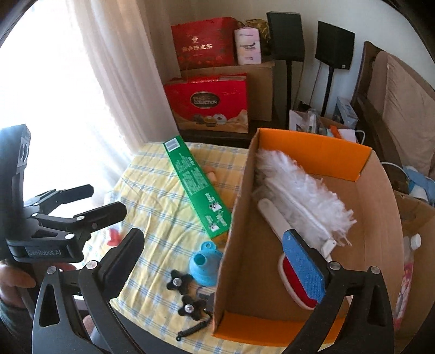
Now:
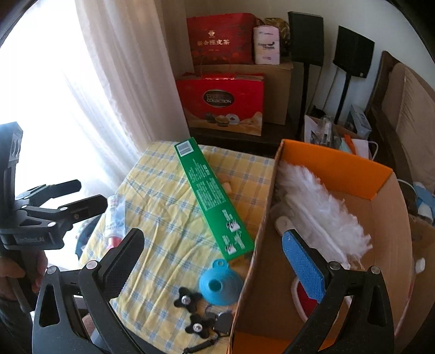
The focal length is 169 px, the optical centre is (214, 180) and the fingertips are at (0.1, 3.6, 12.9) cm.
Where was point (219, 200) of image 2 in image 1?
[202, 185]
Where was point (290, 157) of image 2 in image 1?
[267, 143]
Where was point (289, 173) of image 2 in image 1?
[266, 157]
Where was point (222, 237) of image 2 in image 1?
[206, 217]
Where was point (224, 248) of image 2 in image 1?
[208, 226]
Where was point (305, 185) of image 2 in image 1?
[281, 167]
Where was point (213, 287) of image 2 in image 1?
[198, 262]
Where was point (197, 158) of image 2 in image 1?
[183, 152]
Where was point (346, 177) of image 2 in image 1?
[325, 160]
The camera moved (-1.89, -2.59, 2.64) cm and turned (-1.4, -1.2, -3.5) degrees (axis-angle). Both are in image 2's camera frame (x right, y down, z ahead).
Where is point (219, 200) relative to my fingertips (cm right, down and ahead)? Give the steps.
Same point in image 1: (202, 185)
Lens distortion: small
Without the rotation = (202, 185) rotated by (1.4, 1.2, 3.5) degrees = (205, 180)
Disparity in y = 180 − 200 = -20 px
Pixels from centre = 180 − 180 = 0 px
Depth = (focal length × move down − pixels from centre × move ahead) ÷ disparity = (169 × (-2.59) − 0 × 2.64) ÷ (-20) = (-437.71 − 0) ÷ (-20) = -437.71 ÷ (-20) = 21.9 cm
Right of the camera = (x − centre x) × depth ÷ focal length = (219 − 214) × 21.9 ÷ 169 = 0.6 cm
Down from the camera = (y − centre y) × depth ÷ focal length = (200 − 180) × 21.9 ÷ 169 = 2.6 cm
Offset = (right, down, depth) − fingertips = (0.6, 2.6, 21.9) − (0.1, 3.6, 12.9) = (0.5, -1.0, 9.0) cm
Between the fingers? no
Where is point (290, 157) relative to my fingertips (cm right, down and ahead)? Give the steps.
Same point in image 1: (267, 143)
Lens distortion: too large to triangulate
Depth ≈ 24.6 cm
Right of the camera ≈ 12.1 cm
Down from the camera ≈ -3.6 cm
Offset = (right, down, depth) − fingertips = (12.1, -3.6, 24.6) − (0.1, 3.6, 12.9) = (12.0, -7.2, 11.7) cm
Between the fingers? no
